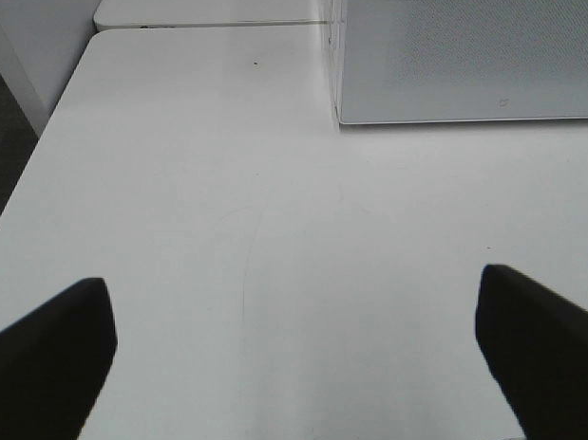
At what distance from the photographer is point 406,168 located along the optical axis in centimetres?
49.2

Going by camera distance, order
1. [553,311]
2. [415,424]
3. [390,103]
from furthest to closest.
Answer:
[390,103], [415,424], [553,311]

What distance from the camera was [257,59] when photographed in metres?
0.638

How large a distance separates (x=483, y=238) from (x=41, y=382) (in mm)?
405

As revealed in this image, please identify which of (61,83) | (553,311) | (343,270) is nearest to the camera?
(553,311)

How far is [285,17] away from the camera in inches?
27.89

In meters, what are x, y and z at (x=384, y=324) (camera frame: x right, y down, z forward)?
(0.073, 0.084, 0.381)

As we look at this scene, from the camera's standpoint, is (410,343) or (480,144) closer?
(410,343)

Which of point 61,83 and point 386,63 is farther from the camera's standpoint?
point 61,83

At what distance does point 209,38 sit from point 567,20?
0.459m

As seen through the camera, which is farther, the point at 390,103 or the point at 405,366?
the point at 390,103

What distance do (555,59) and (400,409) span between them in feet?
1.176

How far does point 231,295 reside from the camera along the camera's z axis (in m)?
0.403

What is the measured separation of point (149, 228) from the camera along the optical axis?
1.489 ft

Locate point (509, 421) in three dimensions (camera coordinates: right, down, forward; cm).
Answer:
(15.0, 14.0, 33.3)

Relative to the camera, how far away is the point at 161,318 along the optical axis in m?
0.391

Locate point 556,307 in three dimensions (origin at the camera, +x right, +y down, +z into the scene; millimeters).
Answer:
(52, 18, 95)

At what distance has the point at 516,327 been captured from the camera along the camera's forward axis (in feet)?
0.344

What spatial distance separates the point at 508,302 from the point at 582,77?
465 mm

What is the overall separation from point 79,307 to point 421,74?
1.420 ft

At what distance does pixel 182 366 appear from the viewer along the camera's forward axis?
36.5 centimetres

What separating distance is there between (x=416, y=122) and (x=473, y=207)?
0.404 feet

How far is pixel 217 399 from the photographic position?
0.348 m
